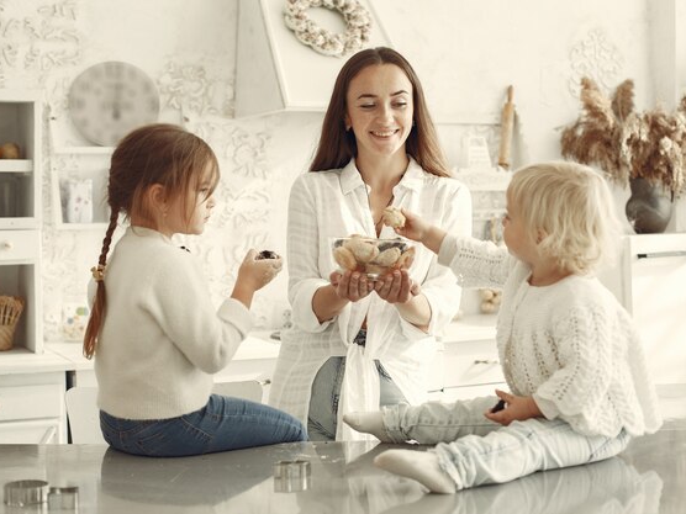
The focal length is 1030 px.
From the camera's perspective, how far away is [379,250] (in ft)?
6.92

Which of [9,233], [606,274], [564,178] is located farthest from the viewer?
[606,274]

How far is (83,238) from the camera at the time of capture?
159 inches

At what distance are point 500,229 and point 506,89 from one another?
67 centimetres

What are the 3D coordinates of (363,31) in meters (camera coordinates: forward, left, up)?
(4.05, -0.08, 0.89)

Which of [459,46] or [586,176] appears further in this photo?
[459,46]

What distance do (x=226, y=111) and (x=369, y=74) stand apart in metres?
1.83

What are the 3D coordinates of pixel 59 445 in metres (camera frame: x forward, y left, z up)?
(1.88, 0.52, -0.34)

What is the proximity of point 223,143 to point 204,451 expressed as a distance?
259 cm

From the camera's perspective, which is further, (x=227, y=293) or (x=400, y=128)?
(x=227, y=293)

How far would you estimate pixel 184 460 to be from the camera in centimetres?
172

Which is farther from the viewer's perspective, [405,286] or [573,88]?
[573,88]

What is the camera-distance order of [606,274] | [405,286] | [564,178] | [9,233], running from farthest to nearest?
[606,274]
[9,233]
[405,286]
[564,178]

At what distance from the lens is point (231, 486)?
156 centimetres

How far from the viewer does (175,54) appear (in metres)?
4.12

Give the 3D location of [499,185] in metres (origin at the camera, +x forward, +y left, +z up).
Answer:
(4.61, -0.70, 0.32)

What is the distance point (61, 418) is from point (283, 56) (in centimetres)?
156

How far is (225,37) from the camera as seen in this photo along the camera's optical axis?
419 centimetres

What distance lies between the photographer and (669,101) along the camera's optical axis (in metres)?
5.06

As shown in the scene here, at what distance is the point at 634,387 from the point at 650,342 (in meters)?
2.95

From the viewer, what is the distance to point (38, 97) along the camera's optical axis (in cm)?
362

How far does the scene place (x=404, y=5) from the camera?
4.53 metres

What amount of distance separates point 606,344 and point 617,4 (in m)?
3.81
